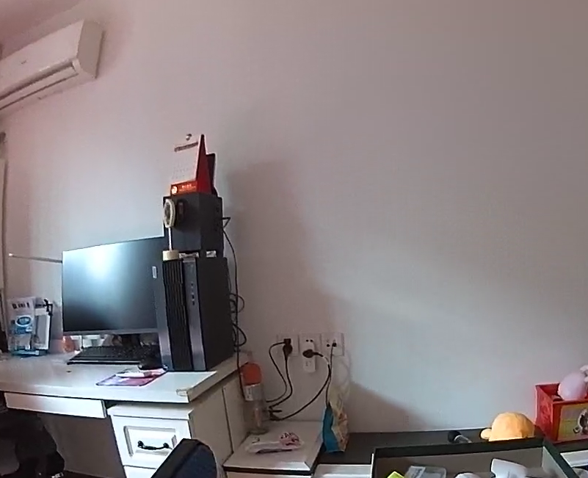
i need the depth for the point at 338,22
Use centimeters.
Around 176 centimeters

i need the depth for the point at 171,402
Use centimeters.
Around 123 centimeters

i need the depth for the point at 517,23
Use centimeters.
Around 159 centimeters

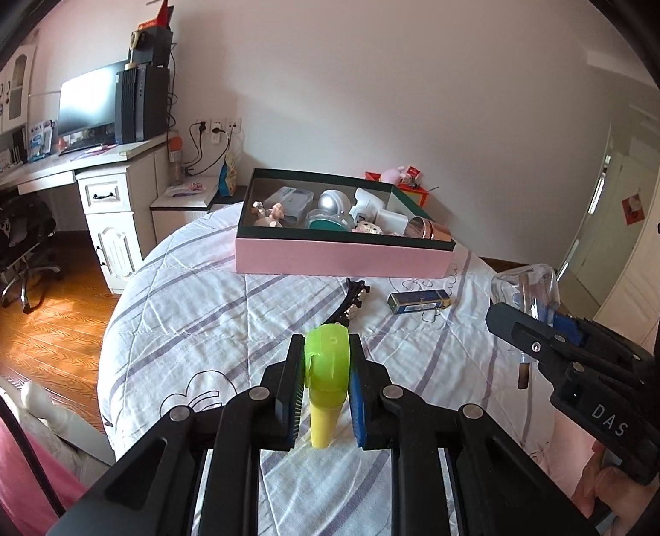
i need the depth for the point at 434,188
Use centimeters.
Around 158 centimeters

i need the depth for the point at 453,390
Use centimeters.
Around 20 centimeters

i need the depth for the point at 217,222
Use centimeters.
Around 37 centimeters

